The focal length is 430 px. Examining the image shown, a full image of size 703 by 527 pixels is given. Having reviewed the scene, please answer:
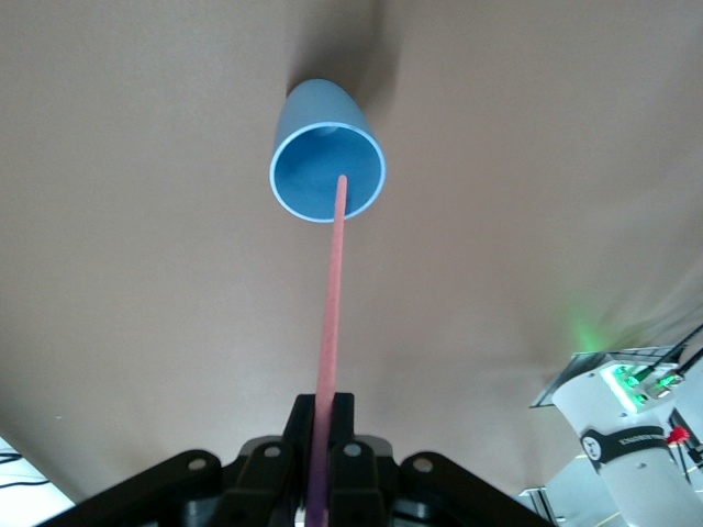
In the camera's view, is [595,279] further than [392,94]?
Yes

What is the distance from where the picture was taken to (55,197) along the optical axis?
0.376 meters

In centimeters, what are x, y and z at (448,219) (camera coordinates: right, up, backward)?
(10.2, 5.0, -46.0)

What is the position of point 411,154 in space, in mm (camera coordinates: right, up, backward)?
(53, 104, -398)

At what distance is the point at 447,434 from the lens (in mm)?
869

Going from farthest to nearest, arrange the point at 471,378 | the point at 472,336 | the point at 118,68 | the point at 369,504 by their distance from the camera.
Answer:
the point at 471,378 > the point at 472,336 > the point at 118,68 > the point at 369,504

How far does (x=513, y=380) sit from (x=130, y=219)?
2.123ft

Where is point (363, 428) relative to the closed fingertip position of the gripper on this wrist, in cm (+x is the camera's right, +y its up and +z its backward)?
(2.7, -24.6, -62.8)

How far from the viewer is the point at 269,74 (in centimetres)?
33.0

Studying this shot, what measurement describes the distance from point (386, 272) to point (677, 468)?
0.571 meters

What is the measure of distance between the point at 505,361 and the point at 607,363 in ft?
0.630

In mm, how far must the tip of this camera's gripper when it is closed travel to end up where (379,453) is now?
44

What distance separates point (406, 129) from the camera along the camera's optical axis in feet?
1.243

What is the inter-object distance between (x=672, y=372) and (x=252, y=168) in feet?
2.436

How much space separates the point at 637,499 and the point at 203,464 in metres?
0.761

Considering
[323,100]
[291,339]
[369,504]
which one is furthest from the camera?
[291,339]

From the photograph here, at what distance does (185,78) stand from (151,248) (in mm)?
183

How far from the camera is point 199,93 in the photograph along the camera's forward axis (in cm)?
33.3

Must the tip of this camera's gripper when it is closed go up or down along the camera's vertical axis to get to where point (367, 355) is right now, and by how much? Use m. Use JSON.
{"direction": "down", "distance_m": 0.072}

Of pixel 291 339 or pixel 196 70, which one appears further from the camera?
pixel 291 339

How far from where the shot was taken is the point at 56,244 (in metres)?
0.412

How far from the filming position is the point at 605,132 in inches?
16.16

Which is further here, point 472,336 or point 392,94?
point 472,336

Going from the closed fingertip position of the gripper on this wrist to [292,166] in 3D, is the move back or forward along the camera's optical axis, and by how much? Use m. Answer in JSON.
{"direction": "forward", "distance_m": 0.160}

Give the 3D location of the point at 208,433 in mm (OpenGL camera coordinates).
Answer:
(-249, -286, -720)

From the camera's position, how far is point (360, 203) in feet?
0.961

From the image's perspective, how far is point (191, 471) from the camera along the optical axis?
106 millimetres
